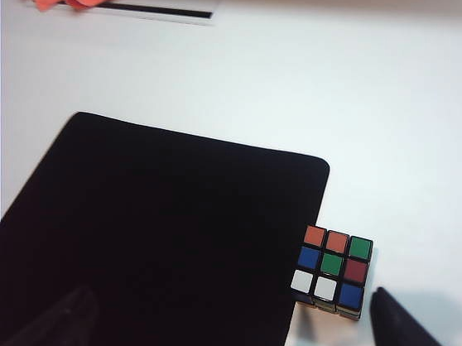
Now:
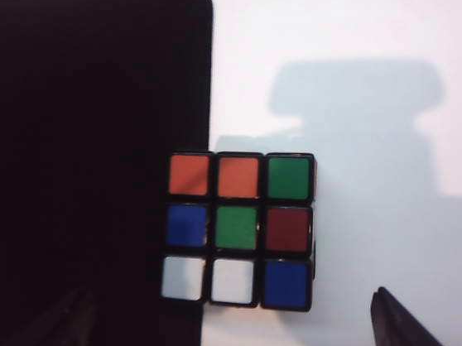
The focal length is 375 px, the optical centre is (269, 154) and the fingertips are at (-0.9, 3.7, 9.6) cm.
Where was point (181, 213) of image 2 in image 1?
[307, 252]
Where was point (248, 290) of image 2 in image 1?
[332, 294]
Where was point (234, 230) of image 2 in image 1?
[330, 265]
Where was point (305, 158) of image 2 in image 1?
[368, 241]
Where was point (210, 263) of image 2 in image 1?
[316, 277]
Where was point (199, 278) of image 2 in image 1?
[309, 283]
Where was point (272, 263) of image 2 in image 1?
[345, 284]
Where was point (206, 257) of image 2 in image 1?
[314, 274]
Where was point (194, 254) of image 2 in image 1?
[309, 271]
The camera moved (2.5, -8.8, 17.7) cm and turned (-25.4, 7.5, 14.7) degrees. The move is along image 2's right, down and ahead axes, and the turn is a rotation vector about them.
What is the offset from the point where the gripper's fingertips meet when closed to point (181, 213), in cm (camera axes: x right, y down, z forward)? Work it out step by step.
In image 1: (307, 252)
Lens distortion: small
Without the rotation = (307, 252) rotated by (25.4, -7.5, -14.7) degrees = (259, 78)
Parallax in y = 78 - 213 = -135 px
Pixels from centre = 78 - 154 = -76 px
Depth = (focal length · move down - pixels from centre · move ahead) / parallax = (375 · (-8.8) - (-76) · 17.7) / (-135) = (-3300 - (-1345.2)) / (-135) = -1954.8 / (-135) = 14.5 cm
Right of the camera = (x - centre x) · depth / focal length = (181 - 269) · 14.5 / 375 = -3.4 cm
Down from the camera = (y - centre y) · depth / focal length = (213 - 154) · 14.5 / 375 = 2.3 cm
From the fingertips = (right, down, depth) - fingertips = (-3.4, 2.3, 14.5) - (-0.9, 3.7, 9.6) = (-2.5, -1.4, 4.9) cm
Between the fingers? no
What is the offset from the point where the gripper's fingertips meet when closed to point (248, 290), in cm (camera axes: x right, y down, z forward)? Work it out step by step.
In image 1: (332, 294)
Lens distortion: small
Without the rotation = (332, 294) rotated by (25.4, -7.5, -14.7) degrees = (291, 110)
Parallax in y = 110 - 290 = -180 px
Pixels from centre = 110 - 154 = -44 px
Depth = (focal length · move down - pixels from centre · move ahead) / parallax = (375 · (-8.8) - (-44) · 17.7) / (-180) = (-3300 - (-778.8)) / (-180) = -2521.2 / (-180) = 14.0 cm
Right of the camera = (x - centre x) · depth / focal length = (248 - 269) · 14.0 / 375 = -0.8 cm
Down from the camera = (y - centre y) · depth / focal length = (290 - 154) · 14.0 / 375 = 5.1 cm
From the fingertips = (right, down, depth) - fingertips = (-0.8, 5.1, 14.0) - (-0.9, 3.7, 9.6) = (0.1, 1.4, 4.4) cm
Between the fingers? no
